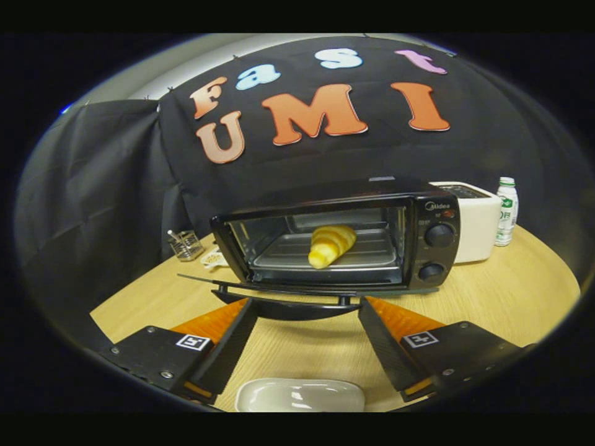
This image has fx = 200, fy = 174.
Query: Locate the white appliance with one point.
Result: <475, 223>
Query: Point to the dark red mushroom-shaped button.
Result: Not in frame.
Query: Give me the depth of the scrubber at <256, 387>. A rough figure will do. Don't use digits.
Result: Not visible.
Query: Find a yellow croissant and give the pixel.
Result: <330, 244>
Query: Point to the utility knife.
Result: No utility knife in view.
